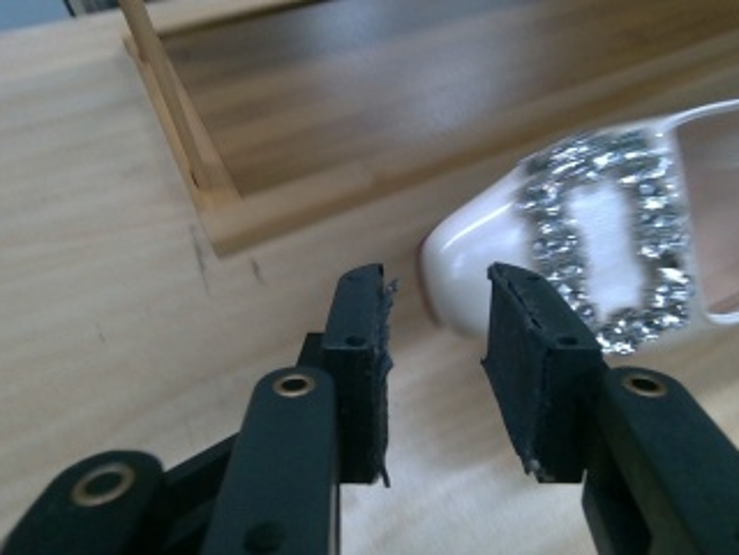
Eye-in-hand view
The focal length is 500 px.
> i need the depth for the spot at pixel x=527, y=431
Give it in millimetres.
83 mm
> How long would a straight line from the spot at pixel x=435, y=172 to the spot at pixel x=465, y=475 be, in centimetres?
14.4 cm
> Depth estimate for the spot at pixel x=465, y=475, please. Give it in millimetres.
157 mm
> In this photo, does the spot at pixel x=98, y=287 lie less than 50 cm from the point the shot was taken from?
yes
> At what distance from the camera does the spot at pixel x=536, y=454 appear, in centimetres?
8.0 cm
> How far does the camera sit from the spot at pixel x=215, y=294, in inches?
8.1 in
